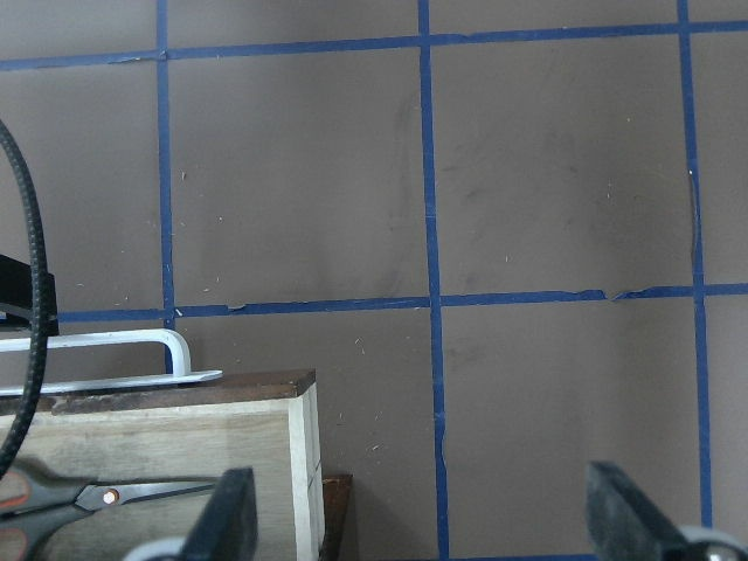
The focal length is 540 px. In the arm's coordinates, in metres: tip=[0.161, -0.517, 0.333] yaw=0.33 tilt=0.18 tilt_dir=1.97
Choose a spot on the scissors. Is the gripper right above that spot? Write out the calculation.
Scissors: pixel (40, 503)
Spot straight below the gripper: (398, 372)
Error right in the picture ~ -0.243 m
Error up in the picture ~ -0.071 m
Picture right, in the arm's axes = (cos(yaw), sin(yaw)) = (cos(0.33), sin(0.33)) = (0.946, 0.324)
Picture up, in the arm's axes = (-sin(yaw), cos(yaw)) = (-0.324, 0.946)
Move = error right * picture right + error up * picture up = -0.243 * (0.946, 0.324) + (-0.071) * (-0.324, 0.946) = (-0.207, -0.146) m
Target = tip + move = (0.161, -0.517) + (-0.207, -0.146) = (-0.046, -0.663) m
Length of the move = sqrt((-0.207)**2 + (-0.146)**2) = 0.253 m
Lined up (within 0.02 m)? 0.253 >= 0.02, so no
